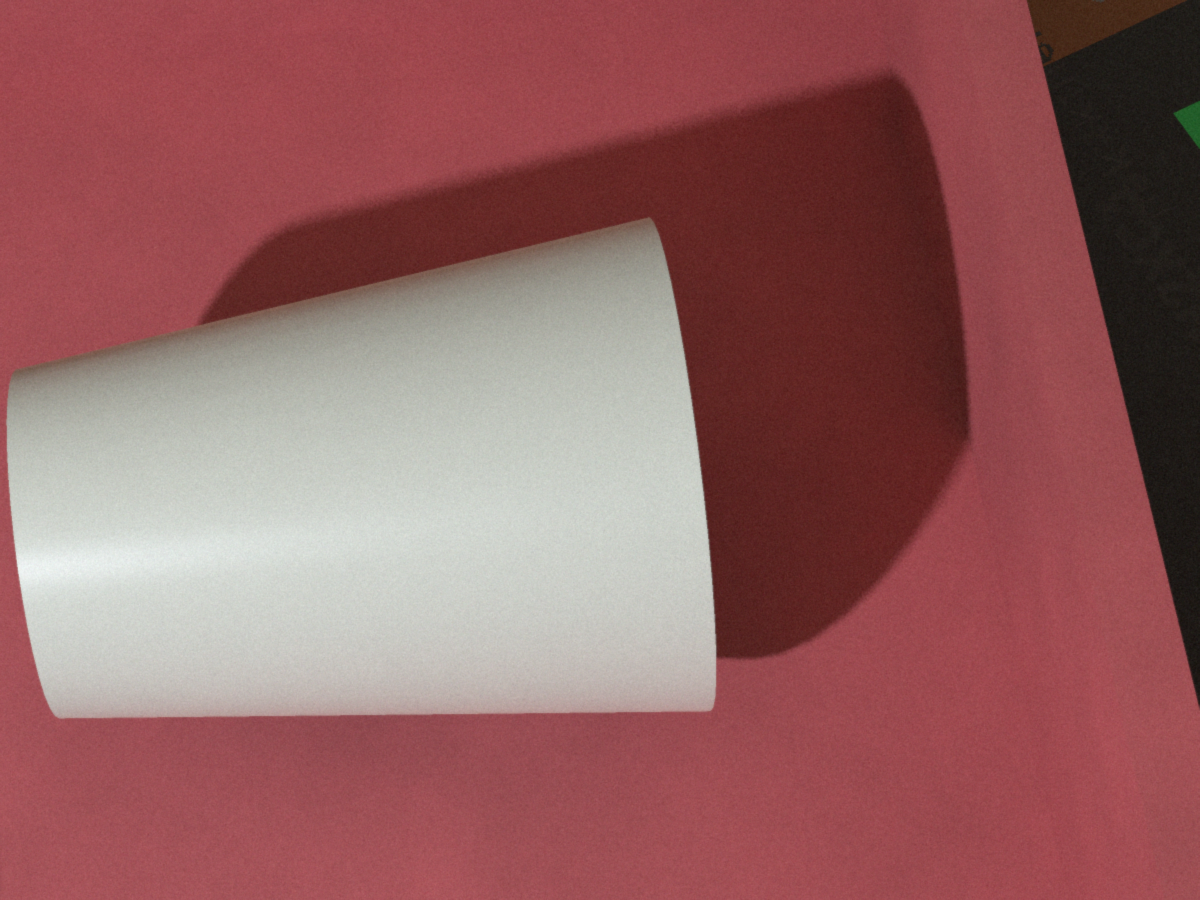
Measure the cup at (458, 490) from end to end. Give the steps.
Physical size ≈ 11.1 cm
Opposite edges: (15, 545), (699, 461)
Size in the image = √((699 − 15)² + (545 − 461)²) = 689 px
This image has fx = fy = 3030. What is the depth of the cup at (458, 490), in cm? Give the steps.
Distance = focal length × physical size ÷ size in the image = 3030 × 11.1 ÷ 689 = 48.8 cm
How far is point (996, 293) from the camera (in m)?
0.53
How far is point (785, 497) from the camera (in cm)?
56.9
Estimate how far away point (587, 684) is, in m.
0.50
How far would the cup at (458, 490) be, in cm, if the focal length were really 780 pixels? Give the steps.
Distance = focal length × physical size ÷ size in the image = 780 × 11.1 ÷ 689 = 12.6 cm
